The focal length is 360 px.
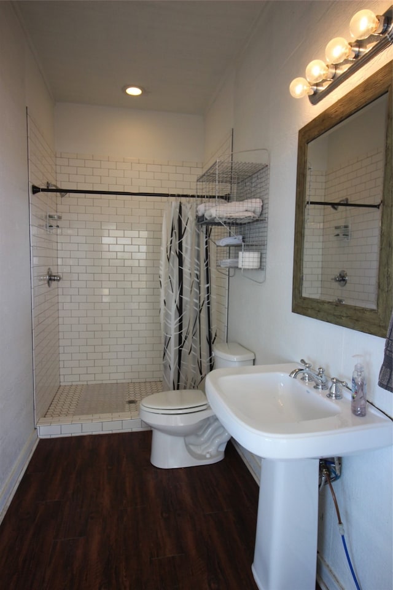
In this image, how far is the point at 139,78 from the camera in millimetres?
2977

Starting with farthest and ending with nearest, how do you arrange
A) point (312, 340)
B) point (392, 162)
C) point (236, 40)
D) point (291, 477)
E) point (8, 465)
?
point (236, 40) → point (8, 465) → point (312, 340) → point (291, 477) → point (392, 162)

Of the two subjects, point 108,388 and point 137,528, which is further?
point 108,388

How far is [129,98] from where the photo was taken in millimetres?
3354

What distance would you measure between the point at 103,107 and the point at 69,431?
303 cm

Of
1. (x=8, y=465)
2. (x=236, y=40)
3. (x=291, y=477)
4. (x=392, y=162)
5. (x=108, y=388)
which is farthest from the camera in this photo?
(x=108, y=388)

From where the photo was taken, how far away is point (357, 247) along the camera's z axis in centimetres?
131

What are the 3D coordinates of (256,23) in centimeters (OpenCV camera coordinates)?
(38, -171, 225)

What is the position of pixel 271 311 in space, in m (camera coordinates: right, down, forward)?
(0.44, 0.10, 2.08)

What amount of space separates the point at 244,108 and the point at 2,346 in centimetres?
221

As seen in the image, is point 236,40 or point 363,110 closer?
point 363,110

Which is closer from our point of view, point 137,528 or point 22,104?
point 137,528

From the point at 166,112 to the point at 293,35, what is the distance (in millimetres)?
2110

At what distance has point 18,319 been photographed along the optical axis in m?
2.26

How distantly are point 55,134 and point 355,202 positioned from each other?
318 centimetres

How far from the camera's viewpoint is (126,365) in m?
3.84

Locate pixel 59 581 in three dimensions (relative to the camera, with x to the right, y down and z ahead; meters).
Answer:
(-0.58, 1.21, 1.51)

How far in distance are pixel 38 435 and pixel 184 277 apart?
1.66m

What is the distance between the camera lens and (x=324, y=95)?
1.41 metres

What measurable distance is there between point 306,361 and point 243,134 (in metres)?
1.72

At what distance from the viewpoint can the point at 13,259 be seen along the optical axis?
2168mm

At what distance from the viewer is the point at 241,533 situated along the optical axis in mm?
1788

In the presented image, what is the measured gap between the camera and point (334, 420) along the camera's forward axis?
1.14m
